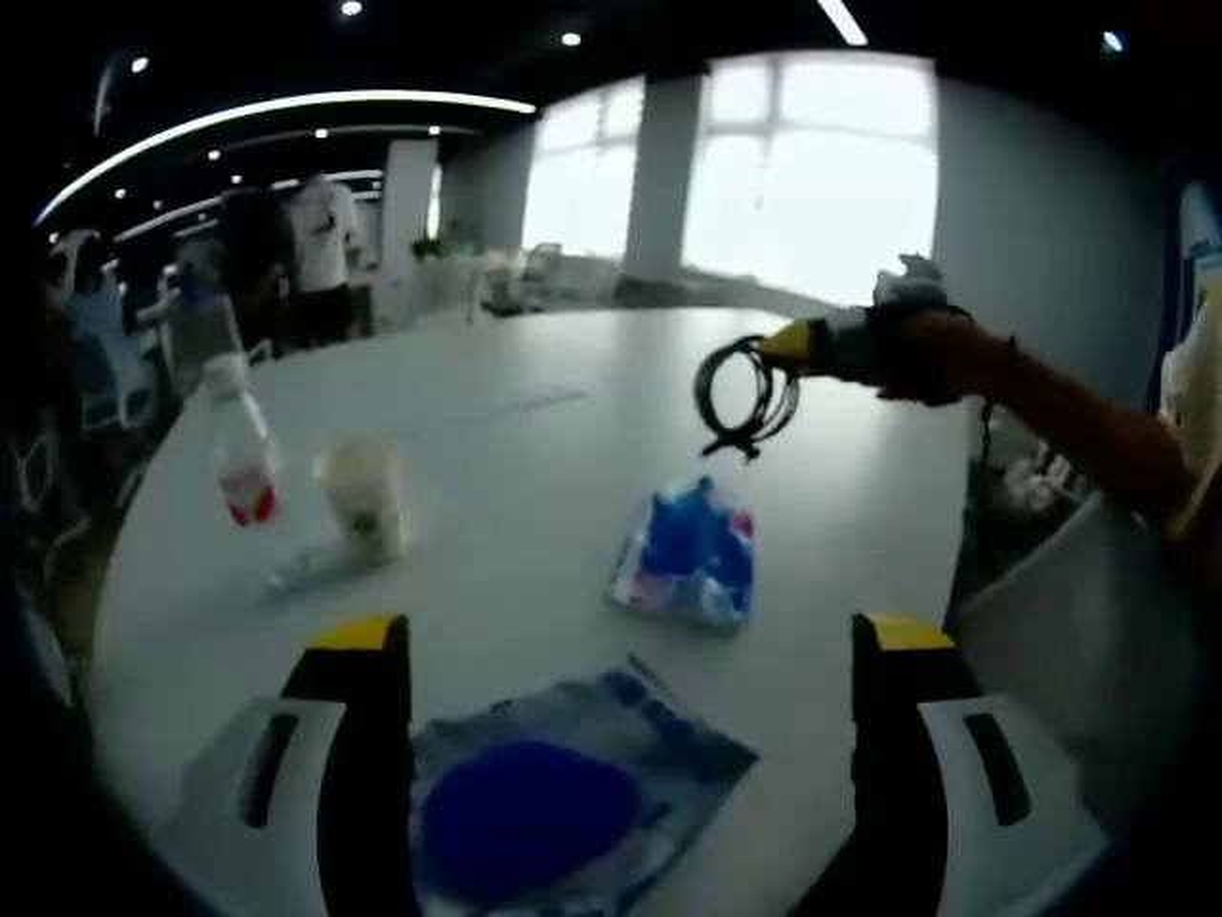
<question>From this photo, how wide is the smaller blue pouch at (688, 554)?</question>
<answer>Approximately 0.103 m.</answer>
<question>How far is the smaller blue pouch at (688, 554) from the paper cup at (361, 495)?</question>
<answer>Approximately 0.241 m.</answer>
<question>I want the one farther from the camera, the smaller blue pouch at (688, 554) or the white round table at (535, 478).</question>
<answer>The white round table.</answer>
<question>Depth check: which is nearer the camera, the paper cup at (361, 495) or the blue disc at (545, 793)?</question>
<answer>The blue disc.</answer>
